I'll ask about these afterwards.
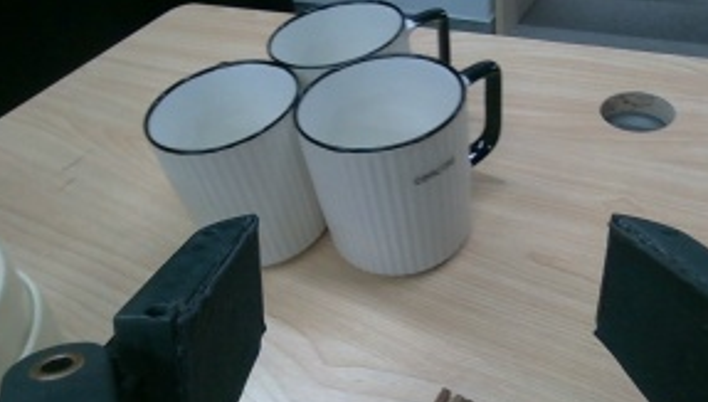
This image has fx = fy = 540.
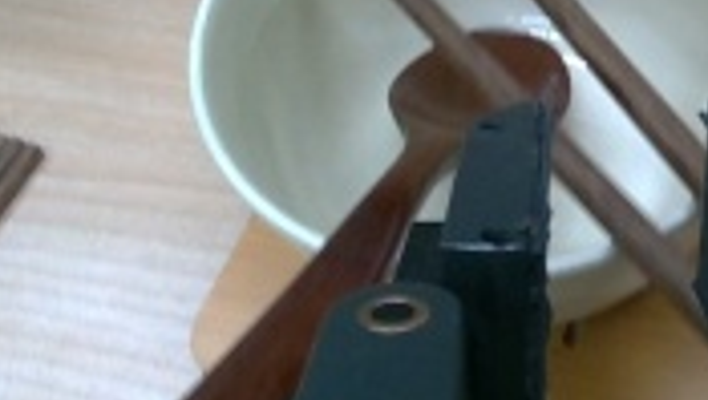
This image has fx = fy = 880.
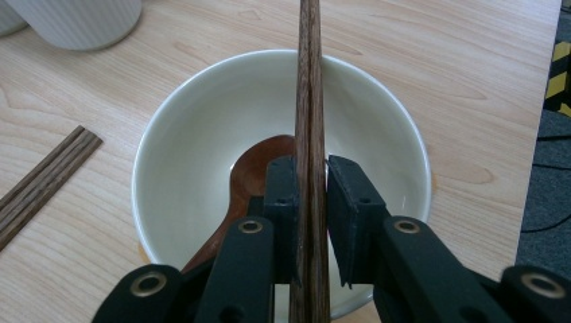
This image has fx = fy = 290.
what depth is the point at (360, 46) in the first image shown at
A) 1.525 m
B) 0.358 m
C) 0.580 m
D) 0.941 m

B) 0.358 m

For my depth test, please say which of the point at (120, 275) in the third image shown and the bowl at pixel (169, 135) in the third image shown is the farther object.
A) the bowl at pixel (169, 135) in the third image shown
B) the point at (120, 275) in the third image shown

B) the point at (120, 275) in the third image shown

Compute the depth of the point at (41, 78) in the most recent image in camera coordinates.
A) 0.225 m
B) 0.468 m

A) 0.225 m

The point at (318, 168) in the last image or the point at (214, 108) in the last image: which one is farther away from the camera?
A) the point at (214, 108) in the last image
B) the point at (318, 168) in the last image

A) the point at (214, 108) in the last image

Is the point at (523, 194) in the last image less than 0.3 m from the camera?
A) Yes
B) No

A) Yes

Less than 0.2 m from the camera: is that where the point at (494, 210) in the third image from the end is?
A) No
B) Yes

A) No

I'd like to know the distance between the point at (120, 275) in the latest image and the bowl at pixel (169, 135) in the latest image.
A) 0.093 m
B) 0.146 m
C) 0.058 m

A) 0.093 m

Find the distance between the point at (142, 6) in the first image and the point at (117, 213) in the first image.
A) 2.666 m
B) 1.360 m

B) 1.360 m

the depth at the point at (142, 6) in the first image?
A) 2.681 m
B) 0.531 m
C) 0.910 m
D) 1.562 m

D) 1.562 m

